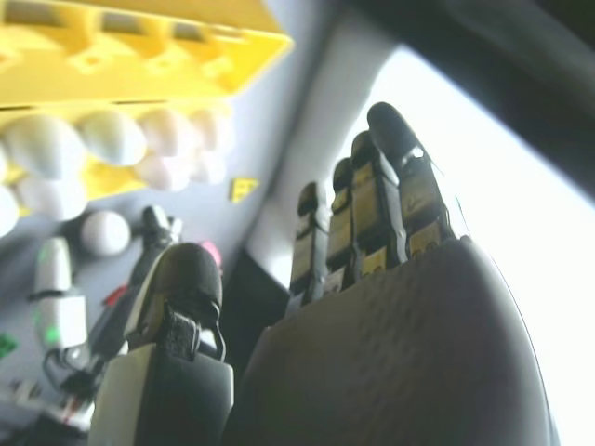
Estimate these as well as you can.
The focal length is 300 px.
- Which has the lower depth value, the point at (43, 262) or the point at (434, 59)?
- The point at (43, 262)
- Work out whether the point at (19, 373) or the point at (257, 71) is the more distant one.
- The point at (19, 373)
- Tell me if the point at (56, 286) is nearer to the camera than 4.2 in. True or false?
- False
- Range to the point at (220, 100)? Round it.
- 11 in
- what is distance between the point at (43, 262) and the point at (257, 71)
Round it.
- 10 in
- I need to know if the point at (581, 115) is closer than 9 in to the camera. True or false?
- False
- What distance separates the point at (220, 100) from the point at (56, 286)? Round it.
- 8 in
